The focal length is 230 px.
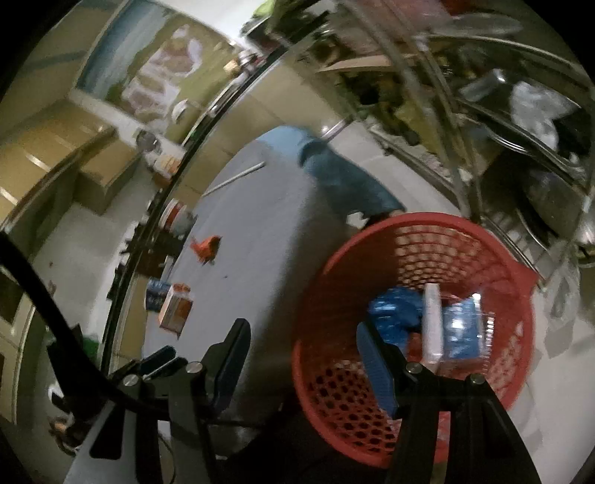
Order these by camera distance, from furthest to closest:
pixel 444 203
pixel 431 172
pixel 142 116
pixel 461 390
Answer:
pixel 142 116 → pixel 444 203 → pixel 431 172 → pixel 461 390

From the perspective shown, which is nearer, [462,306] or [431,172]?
[462,306]

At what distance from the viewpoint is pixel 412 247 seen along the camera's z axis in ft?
0.792

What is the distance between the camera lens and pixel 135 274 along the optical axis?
911 mm

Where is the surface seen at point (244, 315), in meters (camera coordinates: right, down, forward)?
(-0.066, 0.061, 0.255)

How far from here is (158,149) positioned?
1.764m

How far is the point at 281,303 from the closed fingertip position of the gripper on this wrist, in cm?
11.3

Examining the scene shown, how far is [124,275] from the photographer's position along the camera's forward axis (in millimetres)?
863

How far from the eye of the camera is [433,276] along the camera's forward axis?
26.1 cm

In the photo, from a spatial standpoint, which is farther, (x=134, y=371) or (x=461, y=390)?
(x=134, y=371)

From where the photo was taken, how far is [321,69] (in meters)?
0.681

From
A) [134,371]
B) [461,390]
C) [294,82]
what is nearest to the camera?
[461,390]

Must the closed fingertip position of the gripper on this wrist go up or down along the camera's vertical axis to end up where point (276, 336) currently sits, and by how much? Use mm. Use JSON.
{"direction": "down", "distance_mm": 43}

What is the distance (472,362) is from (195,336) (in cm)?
40.3

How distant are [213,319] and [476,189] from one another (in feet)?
2.350

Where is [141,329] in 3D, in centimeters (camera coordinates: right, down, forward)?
(-70.4, 29.4, 79.9)

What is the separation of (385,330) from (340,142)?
60.55 inches

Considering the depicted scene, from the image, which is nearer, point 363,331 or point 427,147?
point 363,331

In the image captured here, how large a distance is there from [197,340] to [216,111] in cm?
202.2

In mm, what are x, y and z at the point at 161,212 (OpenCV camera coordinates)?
(-910, -324, 1268)

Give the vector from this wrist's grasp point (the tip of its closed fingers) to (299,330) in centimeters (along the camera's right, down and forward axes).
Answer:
(-0.3, 4.1, 12.2)

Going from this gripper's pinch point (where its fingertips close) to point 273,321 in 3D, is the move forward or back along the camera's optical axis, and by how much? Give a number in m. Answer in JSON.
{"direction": "forward", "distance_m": 0.107}

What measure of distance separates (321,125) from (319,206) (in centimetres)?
151.2

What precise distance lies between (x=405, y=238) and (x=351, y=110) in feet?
3.179

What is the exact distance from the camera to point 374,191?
384 mm

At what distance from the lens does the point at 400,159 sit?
998 mm

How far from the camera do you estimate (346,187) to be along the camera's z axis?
329 millimetres
